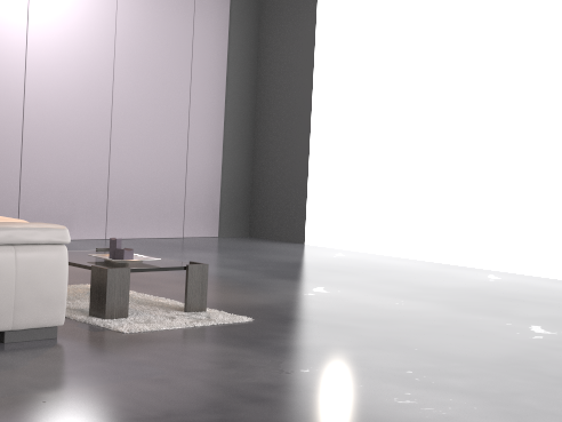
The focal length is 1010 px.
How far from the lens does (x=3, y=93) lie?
905cm

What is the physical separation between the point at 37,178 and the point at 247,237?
2752 mm

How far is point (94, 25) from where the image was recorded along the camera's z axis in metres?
9.68

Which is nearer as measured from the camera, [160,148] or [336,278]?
[336,278]

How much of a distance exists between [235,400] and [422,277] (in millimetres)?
4688

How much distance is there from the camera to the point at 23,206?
9289 mm

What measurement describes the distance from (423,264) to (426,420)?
18.6 ft

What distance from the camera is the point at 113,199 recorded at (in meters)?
10.0

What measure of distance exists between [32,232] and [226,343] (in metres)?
1.07

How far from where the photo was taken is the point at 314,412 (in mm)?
3674

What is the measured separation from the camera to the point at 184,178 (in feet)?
34.9

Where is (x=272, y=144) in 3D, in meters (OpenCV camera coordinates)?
(-0.10, -0.73, 11.13)

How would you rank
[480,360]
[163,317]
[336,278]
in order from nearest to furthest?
1. [480,360]
2. [163,317]
3. [336,278]

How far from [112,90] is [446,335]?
17.7 ft

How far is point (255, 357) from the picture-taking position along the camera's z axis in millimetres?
4593

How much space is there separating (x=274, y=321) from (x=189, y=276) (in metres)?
0.54

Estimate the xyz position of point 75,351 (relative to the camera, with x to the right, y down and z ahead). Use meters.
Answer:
(-0.91, 0.62, 4.46)

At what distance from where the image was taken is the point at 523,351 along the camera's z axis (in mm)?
5175

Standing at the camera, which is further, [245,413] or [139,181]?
[139,181]

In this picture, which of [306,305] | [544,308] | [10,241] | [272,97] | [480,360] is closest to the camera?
[10,241]

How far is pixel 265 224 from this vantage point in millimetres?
11209

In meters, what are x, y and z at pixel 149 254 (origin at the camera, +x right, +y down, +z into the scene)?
(-1.15, 0.38, 8.80)

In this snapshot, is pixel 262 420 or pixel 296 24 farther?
pixel 296 24
